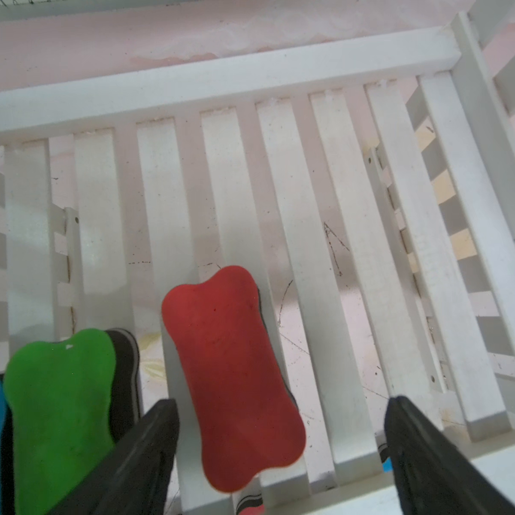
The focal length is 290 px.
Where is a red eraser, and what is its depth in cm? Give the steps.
Position in the image: (251, 424)
Opposite edges: (190, 392), (277, 363)
Size in pixels = sqrt((277 - 190)^2 + (392 - 363)^2) = 92 px
True size ≈ 3.2 cm
Depth = focal length * true size / size in pixels = 290 * 3.2 / 92 = 10.1 cm
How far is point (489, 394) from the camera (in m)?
0.129
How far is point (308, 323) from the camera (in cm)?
12.9
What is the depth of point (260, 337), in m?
0.108
